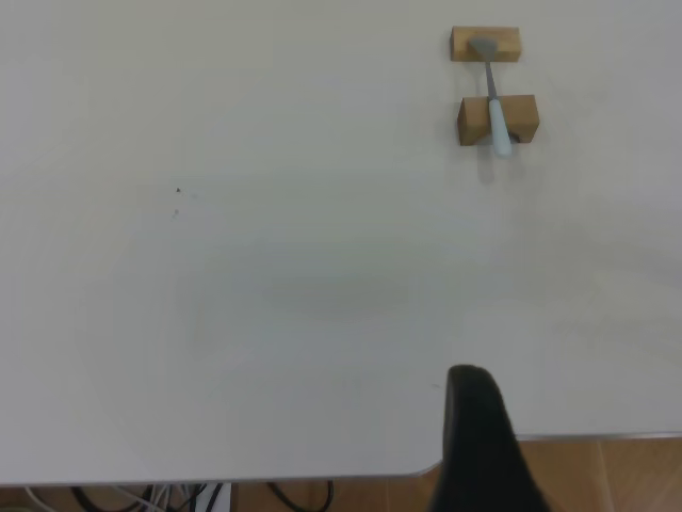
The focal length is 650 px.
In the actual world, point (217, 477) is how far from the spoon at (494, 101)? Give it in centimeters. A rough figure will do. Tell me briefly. Point (217, 477) and the spoon at (494, 101) are 36cm apart.
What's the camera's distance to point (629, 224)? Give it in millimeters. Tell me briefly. In this image, the depth of point (629, 224) is roughly 529mm.
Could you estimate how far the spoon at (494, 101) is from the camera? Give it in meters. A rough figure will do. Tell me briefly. Looking through the camera, the spoon at (494, 101) is about 0.54m away.
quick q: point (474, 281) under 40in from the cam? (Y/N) Y
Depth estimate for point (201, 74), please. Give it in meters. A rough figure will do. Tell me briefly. Point (201, 74) appears at a camera distance of 0.60m.
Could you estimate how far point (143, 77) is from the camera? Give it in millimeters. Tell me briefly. Looking through the camera, point (143, 77) is about 599mm away.
